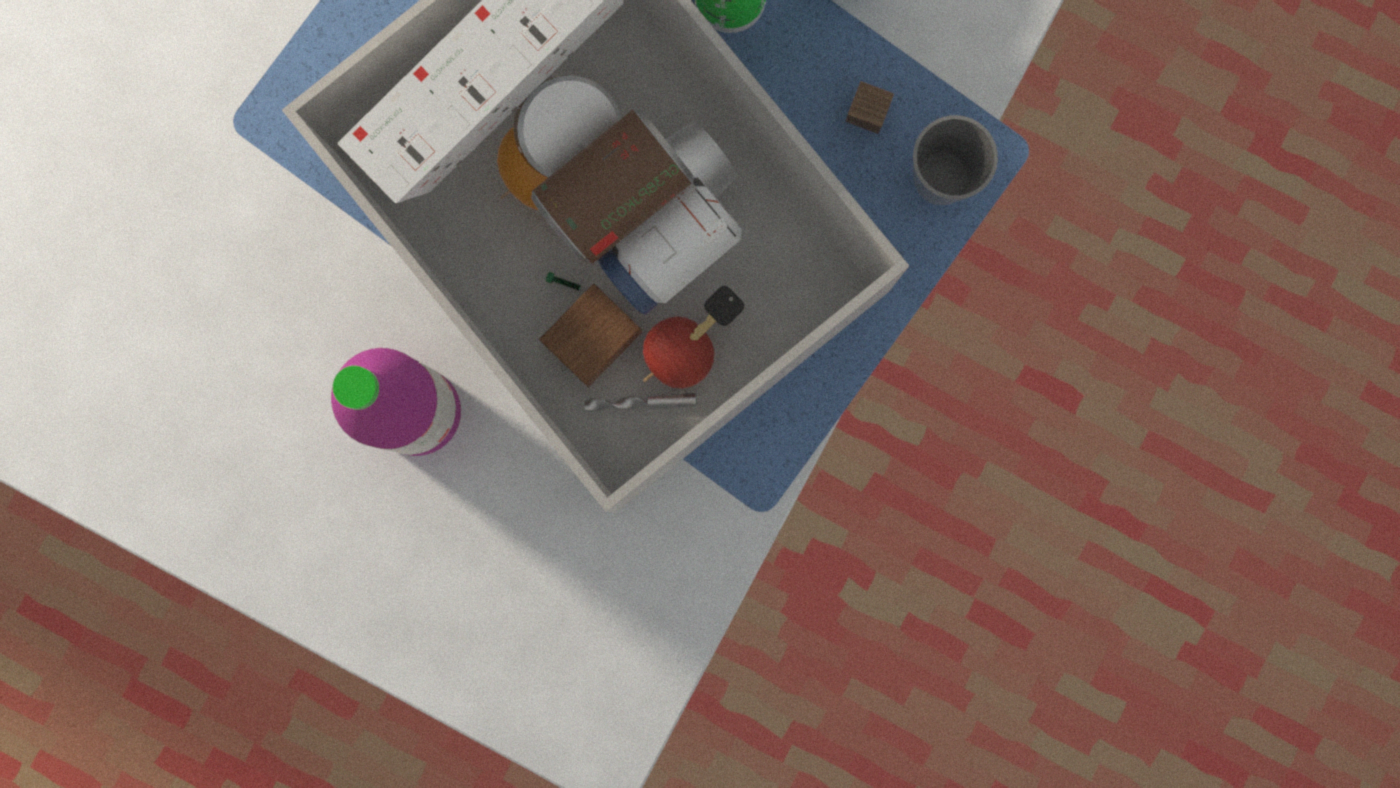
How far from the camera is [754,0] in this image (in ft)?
5.285

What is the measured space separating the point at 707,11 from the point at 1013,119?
3.391ft

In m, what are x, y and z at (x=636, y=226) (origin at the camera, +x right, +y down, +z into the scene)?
(-0.050, -0.131, 1.529)

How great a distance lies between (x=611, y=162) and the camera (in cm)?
149.8

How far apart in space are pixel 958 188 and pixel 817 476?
3.066 ft

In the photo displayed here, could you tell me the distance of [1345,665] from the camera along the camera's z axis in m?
2.548

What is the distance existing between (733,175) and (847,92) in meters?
0.140

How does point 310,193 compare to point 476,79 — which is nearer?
point 476,79

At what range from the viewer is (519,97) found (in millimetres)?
1510

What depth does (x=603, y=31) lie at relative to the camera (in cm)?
168.9

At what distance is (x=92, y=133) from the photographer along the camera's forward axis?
66.43 inches

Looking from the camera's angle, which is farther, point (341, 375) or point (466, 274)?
point (466, 274)

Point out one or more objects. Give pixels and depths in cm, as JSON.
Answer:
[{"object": "bottle", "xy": [395, 403], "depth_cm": 144.2}, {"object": "can", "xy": [561, 121], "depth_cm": 156.4}]

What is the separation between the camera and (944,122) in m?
1.598

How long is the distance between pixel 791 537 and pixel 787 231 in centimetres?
94.3

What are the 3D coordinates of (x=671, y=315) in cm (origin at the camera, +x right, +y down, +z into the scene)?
(-2.4, -6.7, 167.2)

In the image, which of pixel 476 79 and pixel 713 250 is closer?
pixel 476 79

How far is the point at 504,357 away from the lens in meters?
1.670
